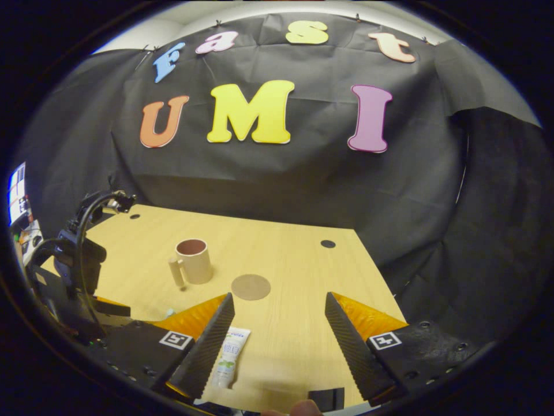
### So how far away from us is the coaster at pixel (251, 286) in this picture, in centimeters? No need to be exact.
Its depth is about 39 centimeters.

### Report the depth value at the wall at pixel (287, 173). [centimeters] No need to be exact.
63 centimeters, roughly.

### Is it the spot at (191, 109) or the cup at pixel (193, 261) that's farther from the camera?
The spot at (191, 109), by depth.

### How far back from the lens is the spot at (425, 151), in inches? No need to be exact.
19 inches, roughly.

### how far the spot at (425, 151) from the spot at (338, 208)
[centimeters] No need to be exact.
The distance is about 44 centimeters.

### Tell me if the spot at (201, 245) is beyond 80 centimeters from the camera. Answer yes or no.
No.

